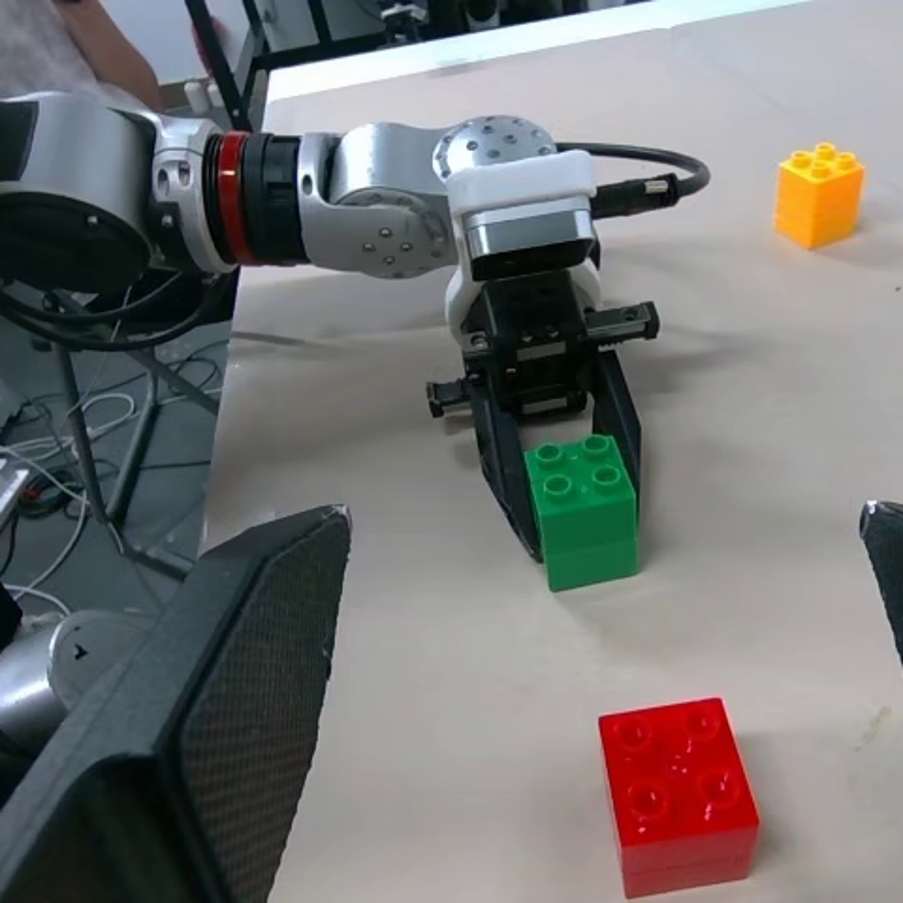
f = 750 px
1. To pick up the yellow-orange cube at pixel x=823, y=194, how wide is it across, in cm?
4.2 cm
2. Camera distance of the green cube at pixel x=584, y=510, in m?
0.231 m
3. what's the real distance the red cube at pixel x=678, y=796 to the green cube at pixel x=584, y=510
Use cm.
8.8 cm
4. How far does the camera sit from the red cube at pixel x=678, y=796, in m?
0.169 m
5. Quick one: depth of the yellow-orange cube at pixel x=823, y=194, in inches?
14.7 in
